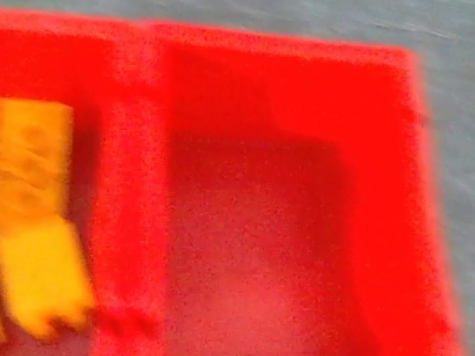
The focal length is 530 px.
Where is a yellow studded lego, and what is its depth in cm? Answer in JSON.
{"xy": [43, 280], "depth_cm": 22.0}
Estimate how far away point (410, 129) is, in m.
0.219
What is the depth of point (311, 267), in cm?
27.5
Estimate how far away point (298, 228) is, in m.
0.280
